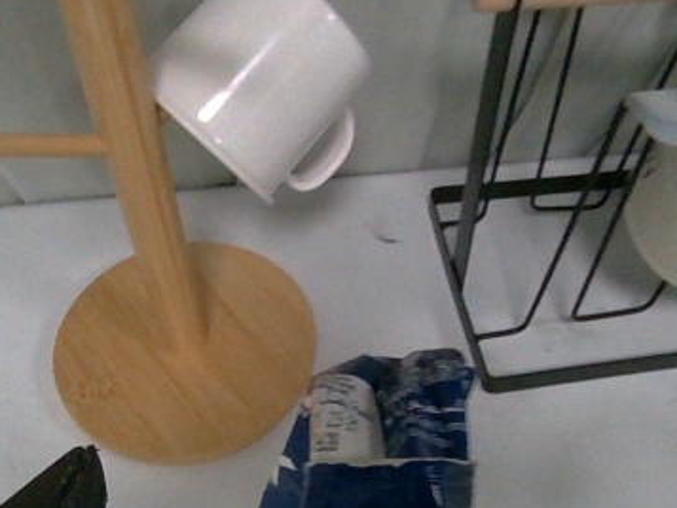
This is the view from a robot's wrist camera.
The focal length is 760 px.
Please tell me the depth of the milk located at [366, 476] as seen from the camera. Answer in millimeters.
about 114 millimeters
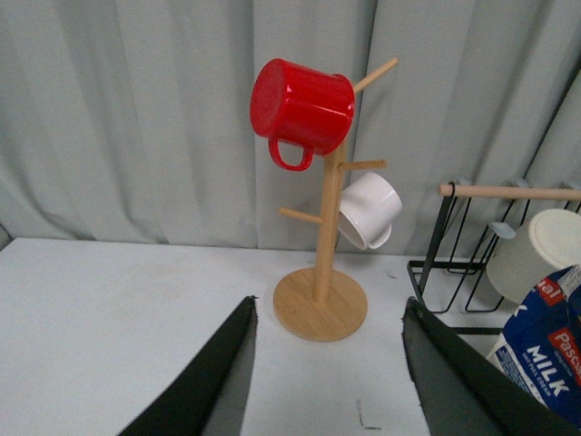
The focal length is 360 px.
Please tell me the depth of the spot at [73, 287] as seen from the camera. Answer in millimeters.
about 508 millimeters
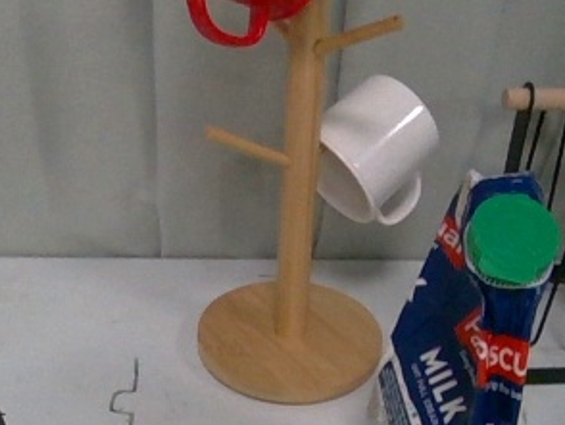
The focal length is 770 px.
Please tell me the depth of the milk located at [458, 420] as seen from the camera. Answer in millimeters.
about 278 millimeters
